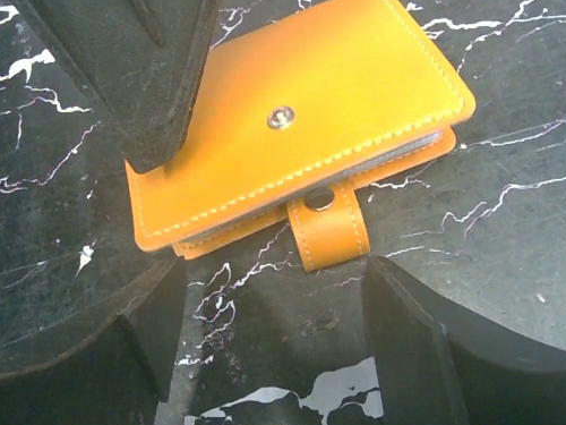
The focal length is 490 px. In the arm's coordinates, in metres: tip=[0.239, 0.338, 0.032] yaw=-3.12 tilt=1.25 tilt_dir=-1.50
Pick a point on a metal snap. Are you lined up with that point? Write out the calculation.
Metal snap: pixel (320, 197)
Going straight down, the gripper lands at: (282, 276)
Offset right in the image ≈ 0.015 m
Offset up in the image ≈ 0.020 m
Image right, in the arm's axes = (cos(yaw), sin(yaw)) = (cos(-3.12), sin(-3.12)) = (-1.000, -0.022)
Image up, in the arm's axes = (-sin(yaw), cos(yaw)) = (0.022, -1.000)
Move = offset right × image right + offset up × image up = 0.015 × (-1.000, -0.022) + 0.020 × (0.022, -1.000) = (-0.015, -0.020) m
Goal = tip + move = (0.239, 0.338) + (-0.015, -0.020) = (0.224, 0.318) m
Distance to move = √((-0.015)² + (-0.020)²) = 0.025 m
Lined up (within 0.02 m)? 0.025 ≥ 0.02, so no
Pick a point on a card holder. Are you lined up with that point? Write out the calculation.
Card holder: pixel (334, 100)
Going straight down, the gripper lands at: (282, 276)
Offset right in the image ≈ 0.021 m
Offset up in the image ≈ 0.045 m
Image right, in the arm's axes = (cos(yaw), sin(yaw)) = (cos(-3.12), sin(-3.12)) = (-1.000, -0.022)
Image up, in the arm's axes = (-sin(yaw), cos(yaw)) = (0.022, -1.000)
Move = offset right × image right + offset up × image up = 0.021 × (-1.000, -0.022) + 0.045 × (0.022, -1.000) = (-0.020, -0.045) m
Goal = tip + move = (0.239, 0.338) + (-0.020, -0.045) = (0.219, 0.293) m
Distance to move = √((-0.020)² + (-0.045)²) = 0.049 m
Lined up (within 0.02 m)? 0.049 ≥ 0.02, so no
